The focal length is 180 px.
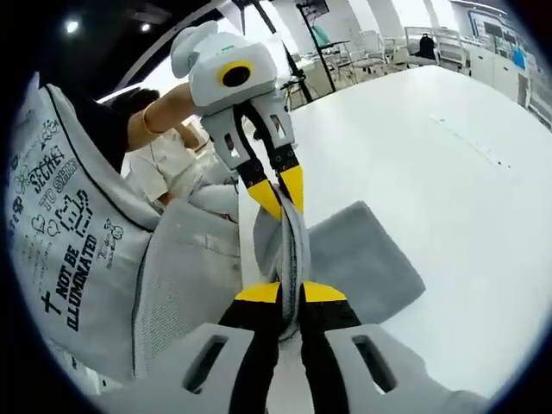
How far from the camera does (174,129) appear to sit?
0.952m

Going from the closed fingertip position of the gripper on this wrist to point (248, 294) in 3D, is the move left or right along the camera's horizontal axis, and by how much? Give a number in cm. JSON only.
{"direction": "left", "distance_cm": 3.1}

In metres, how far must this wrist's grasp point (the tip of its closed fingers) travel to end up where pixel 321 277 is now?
0.140

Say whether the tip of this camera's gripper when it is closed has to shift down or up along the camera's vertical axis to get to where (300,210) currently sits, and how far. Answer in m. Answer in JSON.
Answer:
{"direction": "up", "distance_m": 0.047}

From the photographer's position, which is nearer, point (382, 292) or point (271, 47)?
point (382, 292)

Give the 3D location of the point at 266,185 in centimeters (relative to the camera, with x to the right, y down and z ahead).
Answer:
(-1.7, -1.5, 16.5)

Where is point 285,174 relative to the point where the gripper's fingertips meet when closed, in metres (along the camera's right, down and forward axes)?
(-0.011, -0.080, 0.041)

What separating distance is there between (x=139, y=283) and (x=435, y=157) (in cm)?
61.0

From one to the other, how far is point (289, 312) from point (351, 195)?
268mm

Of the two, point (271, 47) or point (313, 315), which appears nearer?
point (313, 315)

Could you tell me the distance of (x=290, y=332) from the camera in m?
0.093

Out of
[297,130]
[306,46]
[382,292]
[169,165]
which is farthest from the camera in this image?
[306,46]

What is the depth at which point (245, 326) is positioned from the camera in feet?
0.197

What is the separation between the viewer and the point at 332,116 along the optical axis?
0.546 meters

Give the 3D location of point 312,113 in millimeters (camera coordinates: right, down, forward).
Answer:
(104, -331, 627)

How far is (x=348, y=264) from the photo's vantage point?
241 mm

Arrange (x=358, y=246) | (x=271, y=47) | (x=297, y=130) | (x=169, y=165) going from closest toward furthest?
1. (x=358, y=246)
2. (x=297, y=130)
3. (x=271, y=47)
4. (x=169, y=165)

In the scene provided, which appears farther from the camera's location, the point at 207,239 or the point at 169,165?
the point at 169,165

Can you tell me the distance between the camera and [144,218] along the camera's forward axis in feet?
0.943

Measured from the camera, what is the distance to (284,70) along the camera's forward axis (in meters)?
0.680

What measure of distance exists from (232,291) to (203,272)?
6.6cm

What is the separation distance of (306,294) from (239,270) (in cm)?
28.9

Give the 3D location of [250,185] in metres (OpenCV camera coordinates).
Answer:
(-0.032, -0.014, 0.165)

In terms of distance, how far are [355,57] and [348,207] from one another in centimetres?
323.9

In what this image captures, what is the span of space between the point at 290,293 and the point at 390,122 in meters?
0.496

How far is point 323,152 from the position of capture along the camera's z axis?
44.4 centimetres

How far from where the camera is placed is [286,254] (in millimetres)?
125
